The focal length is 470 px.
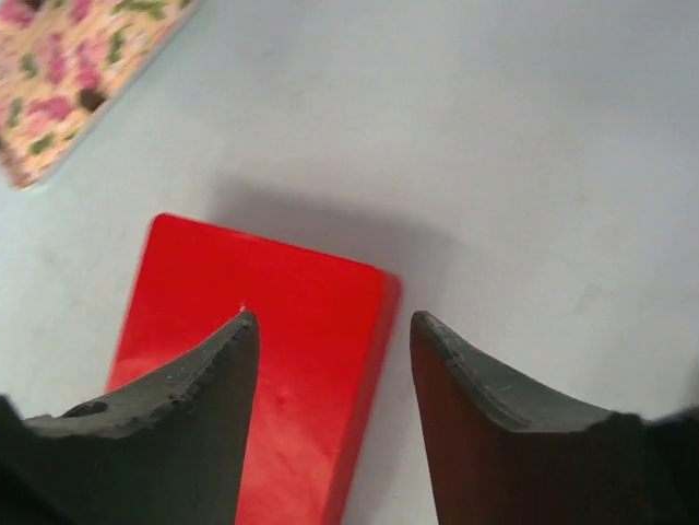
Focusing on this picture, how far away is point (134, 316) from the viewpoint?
366 mm

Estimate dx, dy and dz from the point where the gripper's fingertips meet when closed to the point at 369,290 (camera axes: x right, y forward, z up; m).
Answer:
(0.018, 0.160, 0.000)

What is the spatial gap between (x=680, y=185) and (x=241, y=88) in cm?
36.2

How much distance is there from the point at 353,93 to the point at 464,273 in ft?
0.59

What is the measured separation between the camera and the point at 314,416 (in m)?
0.31

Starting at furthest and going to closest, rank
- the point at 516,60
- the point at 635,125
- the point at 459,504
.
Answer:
the point at 516,60
the point at 635,125
the point at 459,504

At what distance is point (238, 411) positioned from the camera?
0.391 ft

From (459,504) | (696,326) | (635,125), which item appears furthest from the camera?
(635,125)

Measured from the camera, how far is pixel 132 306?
36.7cm

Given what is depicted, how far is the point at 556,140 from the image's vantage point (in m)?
0.35

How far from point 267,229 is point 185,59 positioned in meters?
0.20

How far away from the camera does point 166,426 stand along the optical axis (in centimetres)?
7.1

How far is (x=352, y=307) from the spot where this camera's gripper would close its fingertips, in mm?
163

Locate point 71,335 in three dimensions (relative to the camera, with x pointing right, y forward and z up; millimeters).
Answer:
(-286, 471, -75)

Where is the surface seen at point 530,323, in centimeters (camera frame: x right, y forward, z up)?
(13.0, 34.3, -4.4)

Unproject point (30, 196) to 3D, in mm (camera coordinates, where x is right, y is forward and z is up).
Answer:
(-355, 507, 73)

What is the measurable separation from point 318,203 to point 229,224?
3.44 inches

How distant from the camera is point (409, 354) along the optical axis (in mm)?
367

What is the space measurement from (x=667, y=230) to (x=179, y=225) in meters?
0.35

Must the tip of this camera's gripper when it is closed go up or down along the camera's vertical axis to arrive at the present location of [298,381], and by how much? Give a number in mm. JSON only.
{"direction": "down", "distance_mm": 62}

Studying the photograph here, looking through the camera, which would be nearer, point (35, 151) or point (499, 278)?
point (499, 278)

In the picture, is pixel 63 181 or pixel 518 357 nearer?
pixel 518 357

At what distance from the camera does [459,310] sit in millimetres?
359

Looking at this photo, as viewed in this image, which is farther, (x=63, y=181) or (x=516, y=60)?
(x=63, y=181)

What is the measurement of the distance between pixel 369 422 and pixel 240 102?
0.31m

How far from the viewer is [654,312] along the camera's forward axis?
320 mm

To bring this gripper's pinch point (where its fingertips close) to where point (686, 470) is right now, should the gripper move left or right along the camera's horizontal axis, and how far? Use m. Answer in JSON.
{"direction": "right", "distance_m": 0.032}
